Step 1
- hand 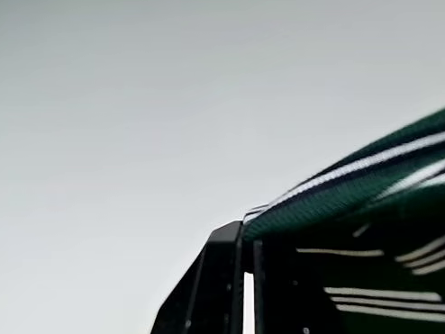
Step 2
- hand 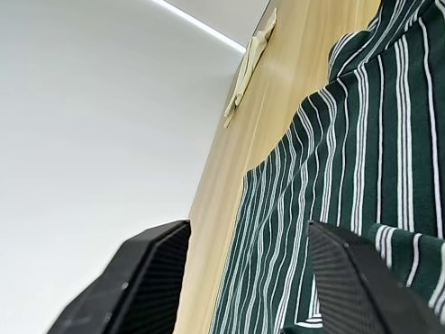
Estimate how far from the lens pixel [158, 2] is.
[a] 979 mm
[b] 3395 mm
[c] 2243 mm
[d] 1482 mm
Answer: [a]
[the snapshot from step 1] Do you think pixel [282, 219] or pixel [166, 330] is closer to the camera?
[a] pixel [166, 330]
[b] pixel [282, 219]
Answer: [a]
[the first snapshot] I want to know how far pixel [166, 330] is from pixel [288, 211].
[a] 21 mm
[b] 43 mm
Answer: [b]
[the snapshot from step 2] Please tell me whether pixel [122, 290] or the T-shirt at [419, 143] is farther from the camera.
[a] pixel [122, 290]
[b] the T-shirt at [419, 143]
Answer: [b]
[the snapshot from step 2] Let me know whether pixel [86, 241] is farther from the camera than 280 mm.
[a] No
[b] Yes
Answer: [b]
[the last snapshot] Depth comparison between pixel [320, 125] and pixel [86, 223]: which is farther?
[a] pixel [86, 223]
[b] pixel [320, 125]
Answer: [a]
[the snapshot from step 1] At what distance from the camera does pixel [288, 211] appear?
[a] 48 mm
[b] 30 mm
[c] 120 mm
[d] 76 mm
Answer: [d]
